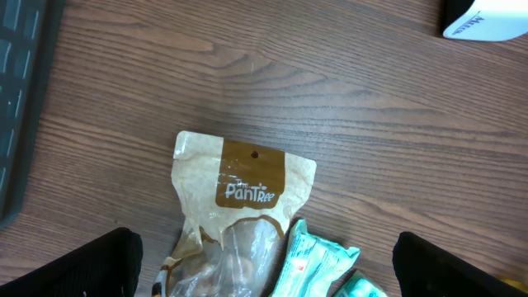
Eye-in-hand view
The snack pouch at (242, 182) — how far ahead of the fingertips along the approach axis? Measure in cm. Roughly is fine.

Roughly 14 centimeters

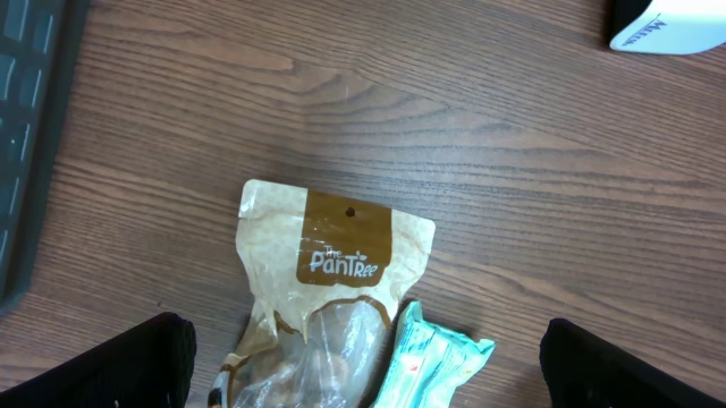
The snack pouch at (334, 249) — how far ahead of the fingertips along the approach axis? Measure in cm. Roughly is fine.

Roughly 14 centimeters

